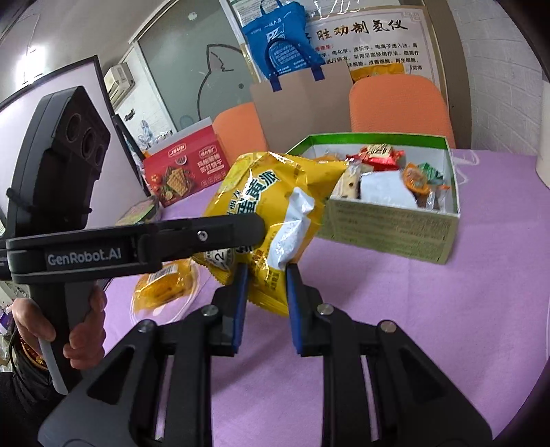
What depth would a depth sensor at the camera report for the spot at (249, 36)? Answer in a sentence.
The spot at (249, 36) lies at roughly 0.721 meters from the camera.
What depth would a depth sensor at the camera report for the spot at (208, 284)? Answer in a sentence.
The spot at (208, 284) lies at roughly 0.276 meters from the camera.
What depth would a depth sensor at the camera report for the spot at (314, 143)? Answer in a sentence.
The spot at (314, 143) lies at roughly 0.421 meters from the camera.
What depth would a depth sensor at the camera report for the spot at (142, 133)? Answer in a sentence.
The spot at (142, 133) lies at roughly 1.751 meters from the camera.
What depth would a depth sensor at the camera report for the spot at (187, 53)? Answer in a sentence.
The spot at (187, 53) lies at roughly 1.024 meters from the camera.
